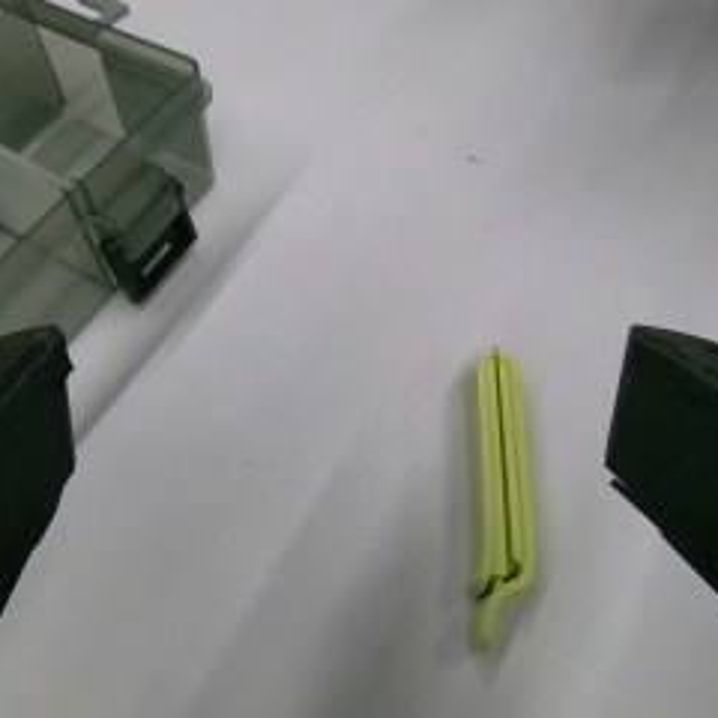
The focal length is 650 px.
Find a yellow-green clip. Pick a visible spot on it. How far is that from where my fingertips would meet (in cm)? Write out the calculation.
Where the fingertips would meet: pixel (355, 396), depth: about 11.2 cm
Yellow-green clip: pixel (504, 486), depth: about 14.0 cm
Ahead = object depth - fingertip depth = 14.0 - 11.2 = 2.8 cm
Right of the fingertips: about 3.5 cm
Down from the fingertips: about 2.1 cm
Total distance = sqrt(ahead^2 + right^2 + down^2) = sqrt(2.8^2 + 3.5^2 + 2.1^2) = 4.9 cm
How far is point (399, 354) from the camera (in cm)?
16.9
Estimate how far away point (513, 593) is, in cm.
12.7
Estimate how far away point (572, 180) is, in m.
0.196
